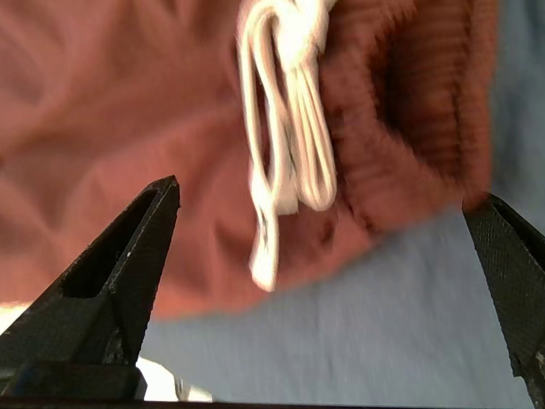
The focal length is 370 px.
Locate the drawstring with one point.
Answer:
(289, 141)

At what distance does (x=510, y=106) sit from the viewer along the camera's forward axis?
4.08 inches

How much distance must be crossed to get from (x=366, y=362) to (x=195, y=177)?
10.8 cm

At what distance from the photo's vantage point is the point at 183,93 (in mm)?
165

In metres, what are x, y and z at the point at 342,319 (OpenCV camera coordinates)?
(0.030, 0.049, 0.156)

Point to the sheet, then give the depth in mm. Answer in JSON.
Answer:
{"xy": [351, 341], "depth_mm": 157}

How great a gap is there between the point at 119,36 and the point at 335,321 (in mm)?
156

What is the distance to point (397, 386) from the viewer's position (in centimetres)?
15.2

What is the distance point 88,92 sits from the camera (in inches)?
7.25

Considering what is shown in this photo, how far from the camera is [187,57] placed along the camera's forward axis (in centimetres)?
15.9

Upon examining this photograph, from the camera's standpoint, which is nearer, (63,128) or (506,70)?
(506,70)

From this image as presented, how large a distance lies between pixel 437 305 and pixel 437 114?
6.8 cm

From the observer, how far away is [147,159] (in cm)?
17.4

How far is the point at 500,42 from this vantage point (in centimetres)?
10.2

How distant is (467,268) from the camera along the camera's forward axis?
0.121 meters

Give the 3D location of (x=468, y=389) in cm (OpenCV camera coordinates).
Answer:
(7.3, 6.9, 13.4)

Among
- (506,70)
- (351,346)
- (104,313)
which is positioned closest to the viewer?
(104,313)

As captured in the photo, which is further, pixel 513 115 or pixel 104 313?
pixel 513 115

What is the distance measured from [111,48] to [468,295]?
0.177 m
